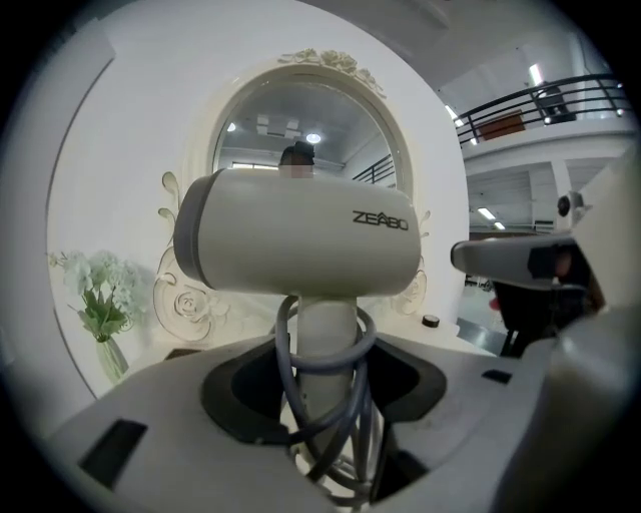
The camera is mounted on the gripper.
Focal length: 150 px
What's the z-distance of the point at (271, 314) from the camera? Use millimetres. 253 millimetres
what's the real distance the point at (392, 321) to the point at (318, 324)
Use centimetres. 38.7 centimetres
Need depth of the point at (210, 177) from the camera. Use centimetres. 5.7 centimetres
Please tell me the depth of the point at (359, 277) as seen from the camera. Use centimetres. 6.4 centimetres
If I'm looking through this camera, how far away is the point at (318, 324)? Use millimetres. 68 millimetres
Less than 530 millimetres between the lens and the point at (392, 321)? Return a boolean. true
